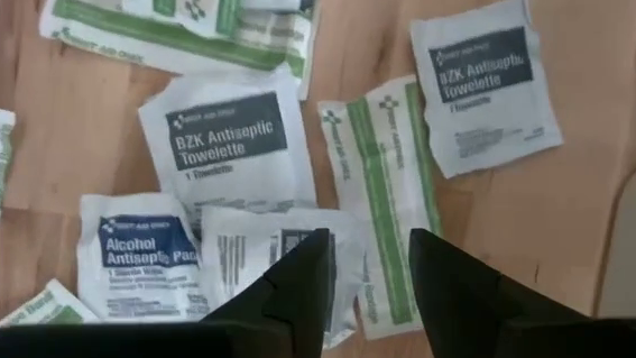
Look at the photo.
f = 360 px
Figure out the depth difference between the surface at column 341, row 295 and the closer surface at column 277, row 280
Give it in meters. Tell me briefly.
The surface at column 341, row 295 is farther by 0.051 m.
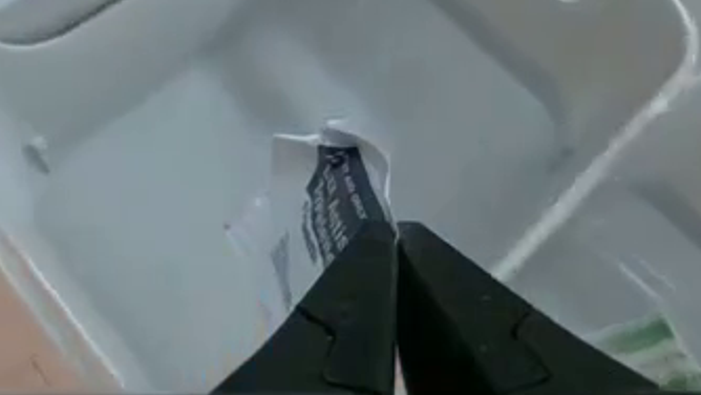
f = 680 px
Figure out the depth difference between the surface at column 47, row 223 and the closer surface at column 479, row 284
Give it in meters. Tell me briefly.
The surface at column 47, row 223 is farther by 0.150 m.
